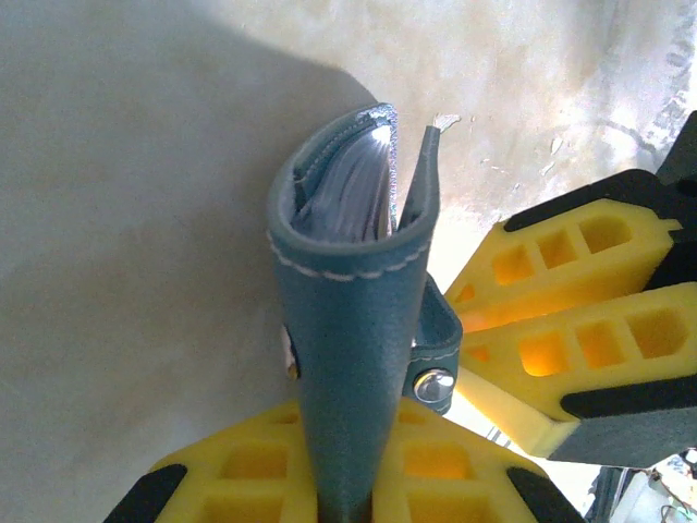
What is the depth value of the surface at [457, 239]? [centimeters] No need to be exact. I'd say 15 cm.
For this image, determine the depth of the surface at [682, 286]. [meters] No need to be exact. Somewhere near 0.09 m.
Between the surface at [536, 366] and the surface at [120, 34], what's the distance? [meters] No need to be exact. About 0.11 m.
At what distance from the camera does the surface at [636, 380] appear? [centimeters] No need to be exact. The camera is 9 cm from the surface at [636, 380].
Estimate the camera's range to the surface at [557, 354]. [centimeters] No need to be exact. Around 10 cm.
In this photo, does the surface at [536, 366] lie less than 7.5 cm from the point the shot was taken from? no
